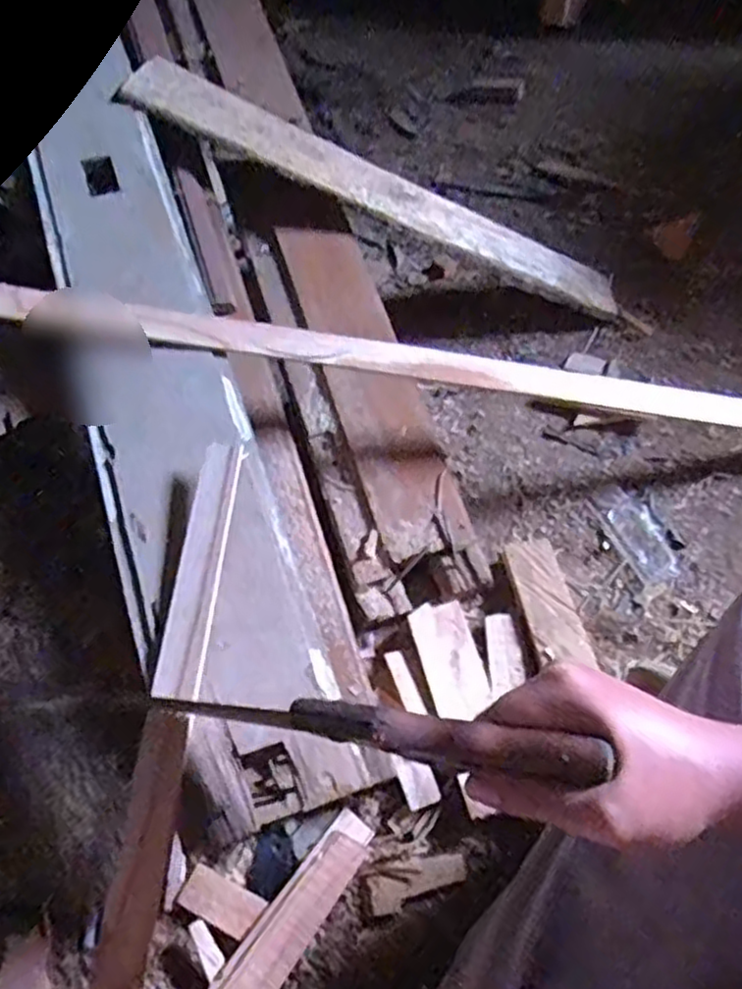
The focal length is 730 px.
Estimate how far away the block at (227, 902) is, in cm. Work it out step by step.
Edges: (185, 881), (254, 923)
True size ~ 6.6 cm
Apparent size = sqrt((254 - 185)**2 + (923 - 881)**2) = 81 px
Depth = focal length * true size / apparent size = 730 * 6.6 / 81 = 59.5 cm
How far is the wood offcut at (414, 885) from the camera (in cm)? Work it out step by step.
Edges: (368, 894), (467, 871)
True size ~ 8.3 cm
Apparent size = sqrt((467 - 368)**2 + (894 - 871)**2) = 102 px
Depth = focal length * true size / apparent size = 730 * 8.3 / 102 = 59.4 cm
